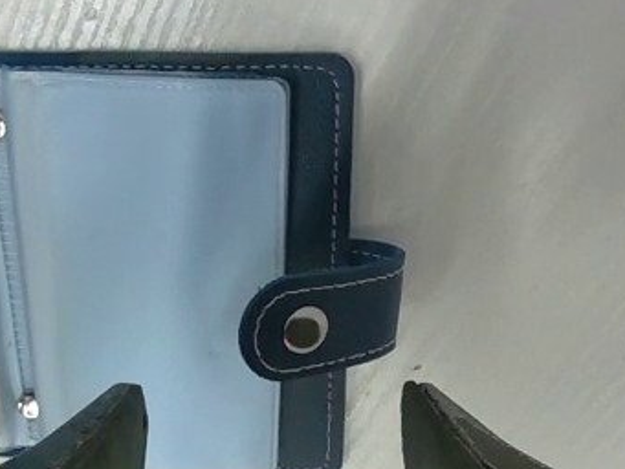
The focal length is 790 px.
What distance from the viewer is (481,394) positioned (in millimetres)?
190

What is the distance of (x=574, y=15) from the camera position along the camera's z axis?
0.539ft

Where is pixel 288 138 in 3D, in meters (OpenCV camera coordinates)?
(-0.005, -0.020, 0.170)

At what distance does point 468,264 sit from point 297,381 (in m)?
0.048

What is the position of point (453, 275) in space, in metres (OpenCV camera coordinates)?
(0.032, 0.010, 0.182)

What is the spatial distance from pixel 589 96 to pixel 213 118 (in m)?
0.078

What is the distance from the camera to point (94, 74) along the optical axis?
6.69 inches

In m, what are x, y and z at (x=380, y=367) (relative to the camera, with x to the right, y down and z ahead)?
(0.016, 0.032, 0.190)

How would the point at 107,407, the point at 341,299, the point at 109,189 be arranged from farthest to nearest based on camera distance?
the point at 109,189 > the point at 341,299 > the point at 107,407

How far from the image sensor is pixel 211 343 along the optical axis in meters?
0.186

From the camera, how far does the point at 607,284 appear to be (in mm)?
180

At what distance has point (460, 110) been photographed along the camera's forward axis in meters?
0.171

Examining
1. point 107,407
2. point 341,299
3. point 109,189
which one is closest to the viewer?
point 107,407

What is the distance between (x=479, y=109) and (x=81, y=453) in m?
0.110

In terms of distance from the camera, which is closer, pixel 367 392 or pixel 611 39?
pixel 611 39

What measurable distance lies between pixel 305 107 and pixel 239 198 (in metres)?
0.024

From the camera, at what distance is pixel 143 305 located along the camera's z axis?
185 mm

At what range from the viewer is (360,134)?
0.174 meters

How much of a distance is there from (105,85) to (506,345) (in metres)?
0.108

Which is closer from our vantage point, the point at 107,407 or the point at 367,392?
the point at 107,407

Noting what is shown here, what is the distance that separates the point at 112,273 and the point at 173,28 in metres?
0.057

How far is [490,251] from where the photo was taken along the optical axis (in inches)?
7.08

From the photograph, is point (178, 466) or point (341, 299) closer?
point (341, 299)
